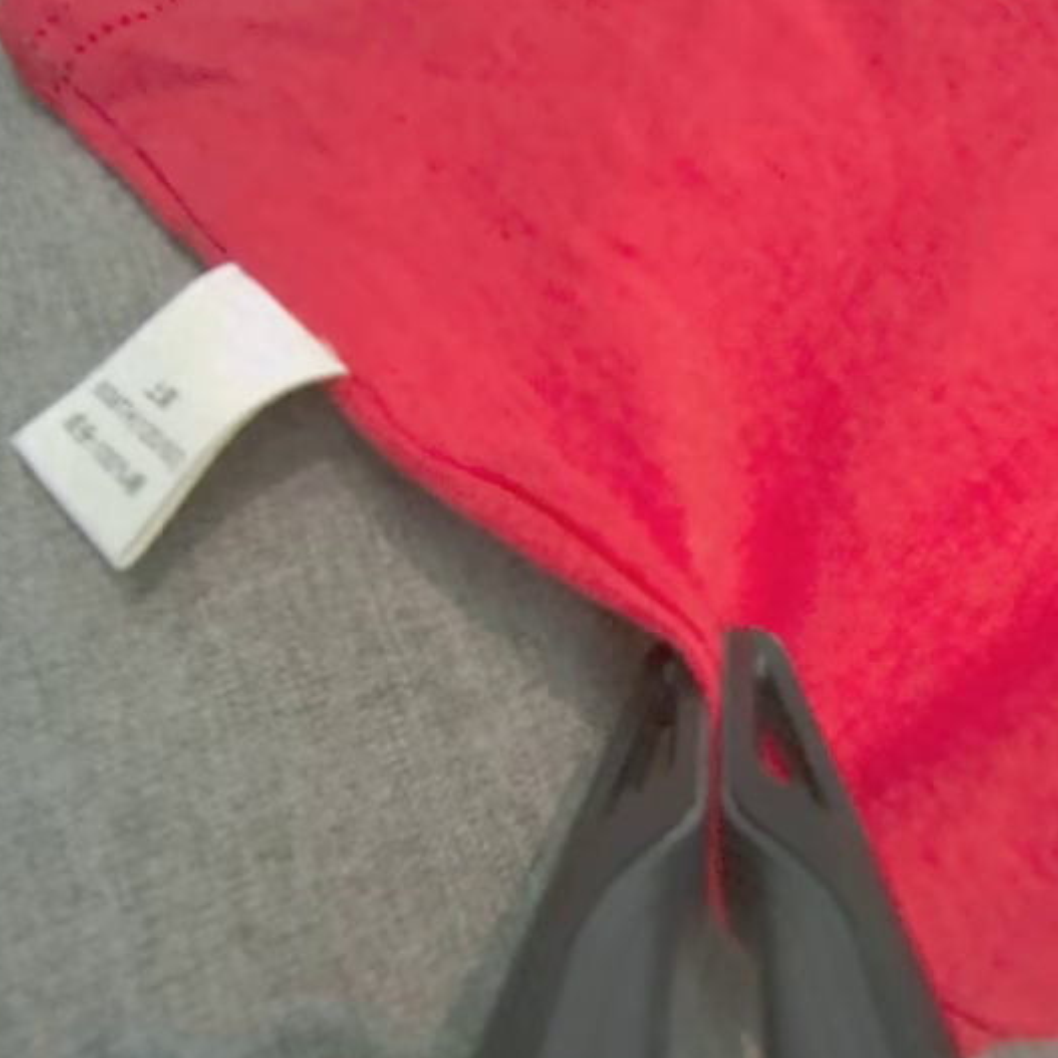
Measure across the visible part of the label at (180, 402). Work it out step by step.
Real size: about 3.4 cm
Endpoints: (63, 508), (284, 310)
Size in the image = sqrt((284 - 63)^2 + (508 - 310)^2) = 297 px
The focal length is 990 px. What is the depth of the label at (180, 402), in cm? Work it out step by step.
Depth = focal length * real size / size in the image = 990 * 3.4 / 297 = 11.3 cm
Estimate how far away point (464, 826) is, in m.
0.108
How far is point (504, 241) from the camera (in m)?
0.130
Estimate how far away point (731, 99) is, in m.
0.143
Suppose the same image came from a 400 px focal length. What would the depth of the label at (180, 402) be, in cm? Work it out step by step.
Depth = focal length * real size / size in the image = 400 * 3.4 / 297 = 4.6 cm
